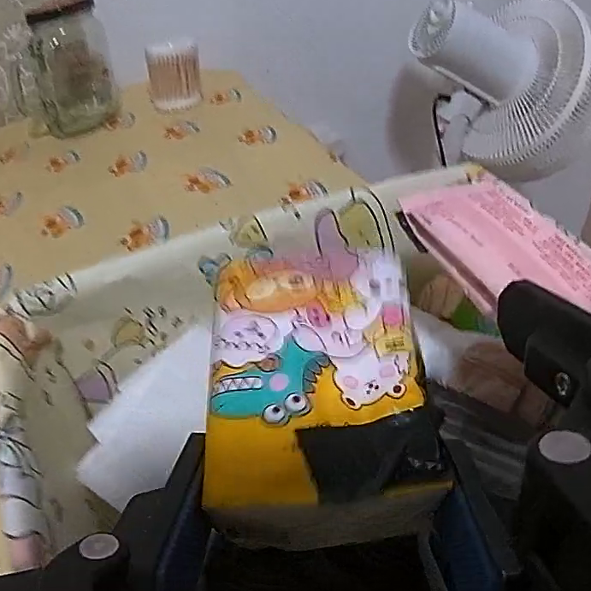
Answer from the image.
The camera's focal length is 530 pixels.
How wide does the cartoon tissue pack at [322, 440] measure?
Options: 32 millimeters | 49 millimeters
-> 49 millimeters
Need to know the nearer one: the cartoon tissue pack at [322, 440] or the white fan at [531, 74].
Options: the white fan | the cartoon tissue pack
-> the cartoon tissue pack
Calculate the distance from the white fan at [531, 74] to the cartoon tissue pack at [322, 440].
Options: 668 millimeters | 342 millimeters
-> 668 millimeters
